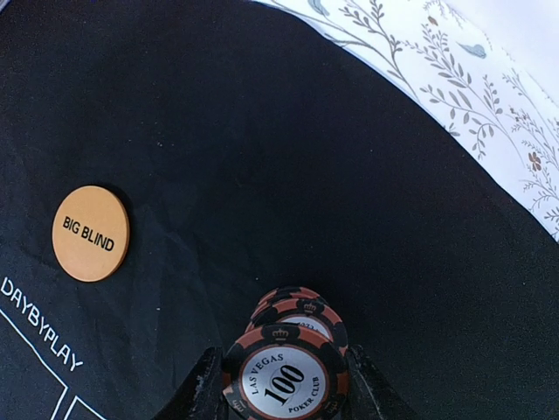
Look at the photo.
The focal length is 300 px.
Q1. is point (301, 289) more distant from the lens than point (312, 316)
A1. Yep

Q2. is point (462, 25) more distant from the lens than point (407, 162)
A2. Yep

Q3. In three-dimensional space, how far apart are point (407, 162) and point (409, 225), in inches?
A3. 1.3 inches

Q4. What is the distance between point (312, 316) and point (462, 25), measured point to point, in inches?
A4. 8.9 inches

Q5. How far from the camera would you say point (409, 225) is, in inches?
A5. 5.5 inches

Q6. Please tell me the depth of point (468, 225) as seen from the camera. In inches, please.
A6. 5.7 inches

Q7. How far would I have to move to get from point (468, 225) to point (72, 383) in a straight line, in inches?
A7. 9.4 inches

